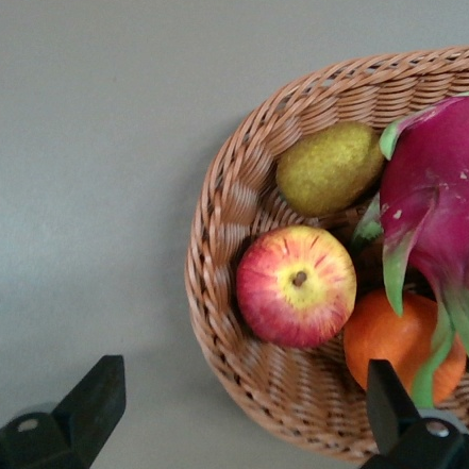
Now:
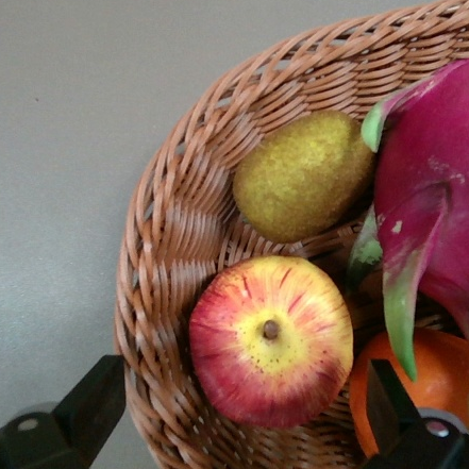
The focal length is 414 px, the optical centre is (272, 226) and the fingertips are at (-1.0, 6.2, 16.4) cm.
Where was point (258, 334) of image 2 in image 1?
[290, 280]
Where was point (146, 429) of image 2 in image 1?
[203, 338]
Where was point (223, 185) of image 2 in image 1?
[268, 169]
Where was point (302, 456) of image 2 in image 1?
[303, 375]
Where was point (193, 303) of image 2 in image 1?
[238, 255]
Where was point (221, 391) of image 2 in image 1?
[262, 318]
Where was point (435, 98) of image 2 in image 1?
[435, 125]
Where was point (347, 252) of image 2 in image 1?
[352, 229]
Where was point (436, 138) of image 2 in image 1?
[432, 156]
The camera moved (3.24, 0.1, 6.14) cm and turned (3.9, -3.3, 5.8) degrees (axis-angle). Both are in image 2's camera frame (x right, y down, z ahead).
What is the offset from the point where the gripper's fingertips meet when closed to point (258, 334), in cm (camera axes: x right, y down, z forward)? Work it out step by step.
Match in image 1: (290, 280)
Lens distortion: small
Without the rotation = (290, 280) rotated by (-3.9, 3.3, -5.8) degrees = (321, 306)
Disparity in x = 321 - 258 = 63 px
Pixels from centre = 321 - 272 = 49 px
Depth = (focal length * move right - pixels from centre * move ahead) / disparity = (414 * 3.24 - 49 * 6.14) / 63 = (1341.36 - 300.86) / 63 = 1040.5 / 63 = 16.5 cm
Right of the camera = (x - centre x) * depth / focal length = (258 - 272) * 16.5 / 414 = -0.6 cm
Down from the camera = (y - centre y) * depth / focal length = (334 - 226) * 16.5 / 414 = 4.3 cm
Offset = (right, down, depth) - fingertips = (-0.6, 4.3, 16.5) - (-1.0, 6.2, 16.4) = (0.4, -1.9, 0.1) cm
Would closing now pinch that exact spot? no
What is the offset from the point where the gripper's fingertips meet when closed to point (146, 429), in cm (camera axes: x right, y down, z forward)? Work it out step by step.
Match in image 1: (203, 338)
Lens distortion: small
Without the rotation = (203, 338) rotated by (-3.9, 3.3, -5.8) degrees = (239, 373)
Disparity in x = 239 - 146 = 93 px
Pixels from centre = 239 - 272 = -33 px
Depth = (focal length * move right - pixels from centre * move ahead) / disparity = (414 * 3.24 - (-33) * 6.14) / 93 = (1341.36 - (-202.62)) / 93 = 1543.98 / 93 = 16.6 cm
Right of the camera = (x - centre x) * depth / focal length = (146 - 272) * 16.6 / 414 = -5.1 cm
Down from the camera = (y - centre y) * depth / focal length = (429 - 226) * 16.6 / 414 = 8.1 cm
Offset = (right, down, depth) - fingertips = (-5.1, 8.1, 16.6) - (-1.0, 6.2, 16.4) = (-4.1, 1.9, 0.2) cm
Would closing now pinch that exact spot? no
